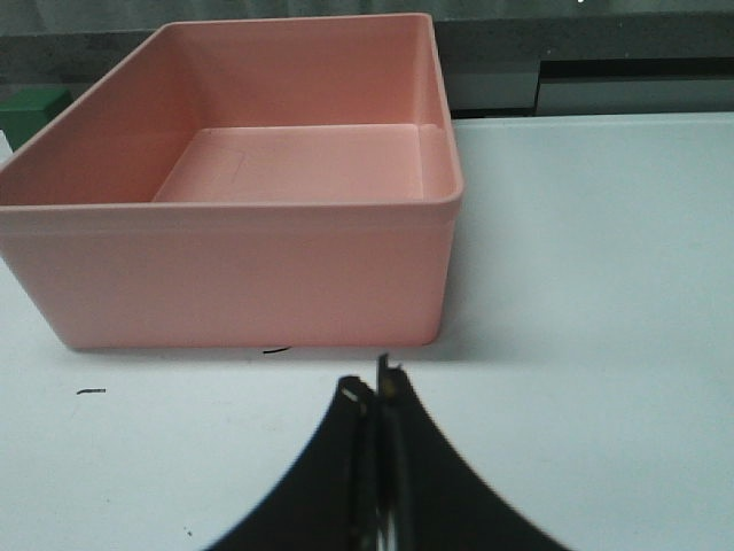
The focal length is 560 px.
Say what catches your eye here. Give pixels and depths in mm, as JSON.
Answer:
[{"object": "pink bin", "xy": [231, 270], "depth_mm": 281}]

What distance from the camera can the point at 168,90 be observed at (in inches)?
19.33

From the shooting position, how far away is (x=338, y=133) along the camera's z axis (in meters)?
0.540

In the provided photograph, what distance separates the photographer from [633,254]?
380 millimetres

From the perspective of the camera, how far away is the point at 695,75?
538 mm

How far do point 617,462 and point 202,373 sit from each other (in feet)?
0.693

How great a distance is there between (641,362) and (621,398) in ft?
0.102

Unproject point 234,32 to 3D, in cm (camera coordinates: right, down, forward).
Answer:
(-11.4, -20.2, 50.2)

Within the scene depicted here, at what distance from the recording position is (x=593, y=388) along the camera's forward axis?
29.1cm

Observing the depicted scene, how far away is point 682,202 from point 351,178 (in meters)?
0.255

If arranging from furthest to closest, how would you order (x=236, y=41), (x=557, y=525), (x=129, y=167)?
(x=236, y=41)
(x=129, y=167)
(x=557, y=525)

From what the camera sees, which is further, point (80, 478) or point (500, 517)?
point (80, 478)

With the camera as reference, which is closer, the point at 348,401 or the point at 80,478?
the point at 348,401

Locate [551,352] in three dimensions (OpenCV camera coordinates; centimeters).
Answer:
(10.3, 5.0, 31.2)

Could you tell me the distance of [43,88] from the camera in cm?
53.7

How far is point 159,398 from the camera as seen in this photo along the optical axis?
297 millimetres

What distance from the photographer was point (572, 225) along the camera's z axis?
1.340 ft

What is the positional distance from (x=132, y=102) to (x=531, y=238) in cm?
31.2
